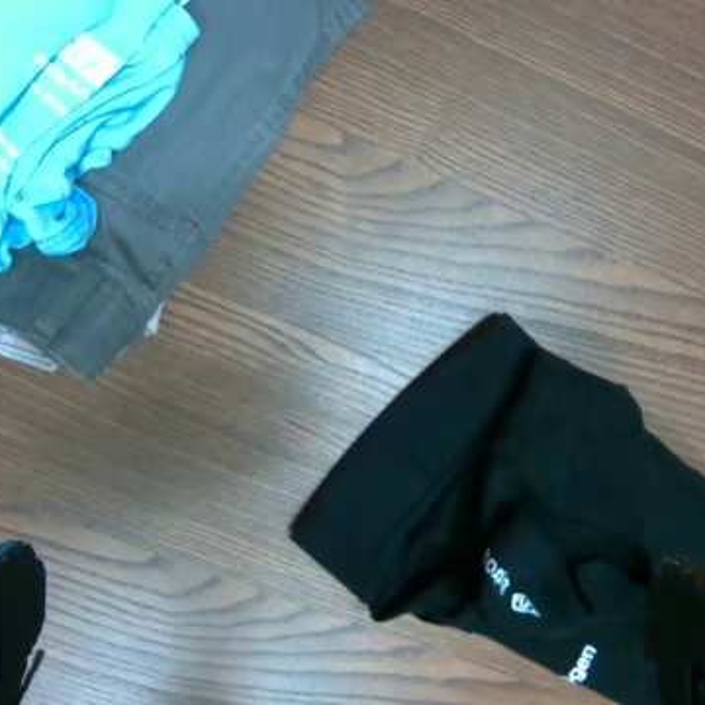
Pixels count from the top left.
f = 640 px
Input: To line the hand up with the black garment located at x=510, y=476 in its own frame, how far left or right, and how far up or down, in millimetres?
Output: Right by 103 millimetres, down by 176 millimetres
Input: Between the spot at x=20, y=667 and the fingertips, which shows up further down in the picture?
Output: The spot at x=20, y=667
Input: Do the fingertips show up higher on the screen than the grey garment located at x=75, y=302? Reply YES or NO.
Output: NO
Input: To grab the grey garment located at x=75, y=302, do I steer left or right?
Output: Left
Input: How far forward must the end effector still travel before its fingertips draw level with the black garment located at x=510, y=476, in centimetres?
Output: 25.9 centimetres
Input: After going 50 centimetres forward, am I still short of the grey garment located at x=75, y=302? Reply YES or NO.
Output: NO
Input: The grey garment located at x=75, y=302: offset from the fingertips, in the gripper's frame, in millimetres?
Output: Left by 130 millimetres, down by 39 millimetres, forward by 212 millimetres
